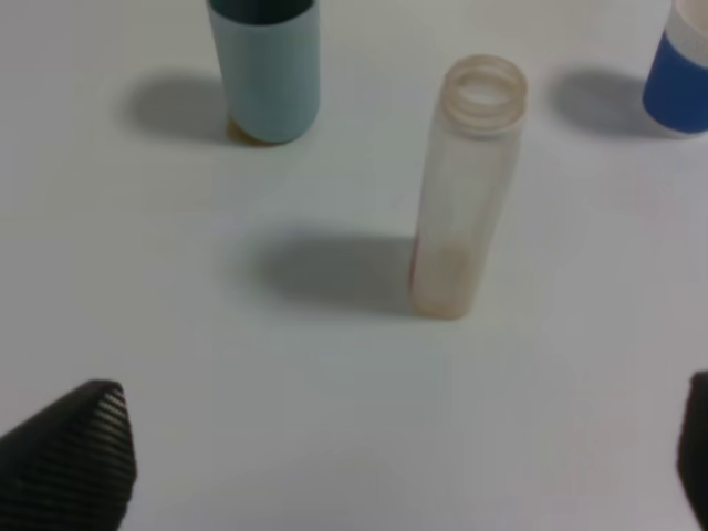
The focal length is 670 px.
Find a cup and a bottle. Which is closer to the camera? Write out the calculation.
Cup: at (267, 39), depth ~ 38.4 cm
Bottle: at (490, 76), depth ~ 26.8 cm
Compare the depths: 26.8 < 38.4
Closer to the camera: bottle
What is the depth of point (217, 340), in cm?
37.5
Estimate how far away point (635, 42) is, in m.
0.53
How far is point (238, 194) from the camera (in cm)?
43.7
